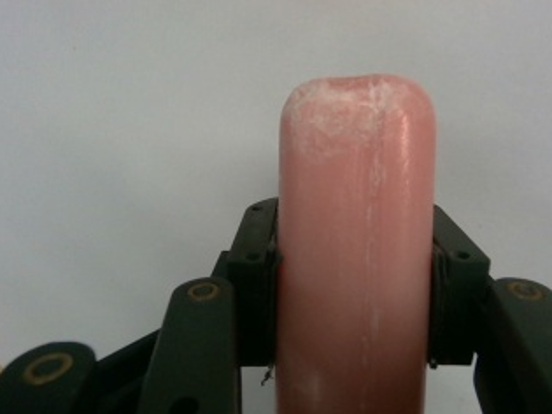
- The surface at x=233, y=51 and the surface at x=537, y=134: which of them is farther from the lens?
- My answer is the surface at x=233, y=51.
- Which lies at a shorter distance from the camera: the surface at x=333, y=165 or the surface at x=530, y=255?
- Pretty sure it's the surface at x=333, y=165.
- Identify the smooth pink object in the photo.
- It is a bar with rounded corners and whitish scuffs near its top end.
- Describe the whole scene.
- A dark gripper has its two jaws on either side of a pink bar that extends past the bottom edge of the photo. The background is a plain, pale grey surface with nothing else on it.
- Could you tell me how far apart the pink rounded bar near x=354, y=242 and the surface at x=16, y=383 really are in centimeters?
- I get 5.5 centimeters.
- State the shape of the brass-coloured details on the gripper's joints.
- Round rings.
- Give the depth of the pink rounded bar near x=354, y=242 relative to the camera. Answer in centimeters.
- Looks like 7.0 centimeters.
